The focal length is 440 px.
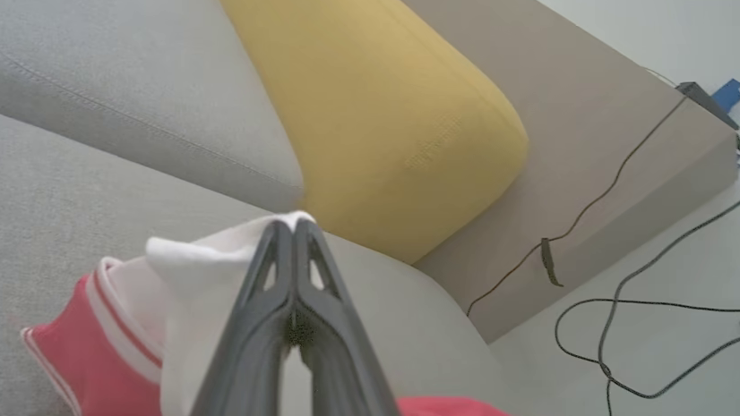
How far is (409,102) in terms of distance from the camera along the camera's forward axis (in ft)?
2.612

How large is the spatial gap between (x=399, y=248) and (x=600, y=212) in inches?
14.64

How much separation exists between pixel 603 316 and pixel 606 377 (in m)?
0.131

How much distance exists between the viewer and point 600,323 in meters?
1.075

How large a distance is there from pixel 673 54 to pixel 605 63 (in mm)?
349

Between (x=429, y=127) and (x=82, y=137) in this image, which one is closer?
(x=82, y=137)

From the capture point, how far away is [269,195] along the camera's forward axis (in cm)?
72.5

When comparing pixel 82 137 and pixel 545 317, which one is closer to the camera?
pixel 82 137

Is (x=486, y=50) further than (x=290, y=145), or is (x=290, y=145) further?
(x=486, y=50)

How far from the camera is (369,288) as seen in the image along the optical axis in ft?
1.966

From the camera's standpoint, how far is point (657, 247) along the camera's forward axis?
3.472 feet

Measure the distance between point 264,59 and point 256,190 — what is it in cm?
53.0

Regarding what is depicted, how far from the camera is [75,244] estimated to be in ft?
0.897

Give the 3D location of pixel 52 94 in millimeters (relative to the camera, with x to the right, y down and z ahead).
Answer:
(-360, -131, 439)

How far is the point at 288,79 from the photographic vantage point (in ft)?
3.293

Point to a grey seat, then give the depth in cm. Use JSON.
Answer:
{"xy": [92, 34], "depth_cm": 52.0}

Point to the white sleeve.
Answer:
(182, 275)

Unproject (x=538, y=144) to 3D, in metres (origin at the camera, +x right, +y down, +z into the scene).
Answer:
(0.344, -0.133, 0.980)

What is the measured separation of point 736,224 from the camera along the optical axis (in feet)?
3.288
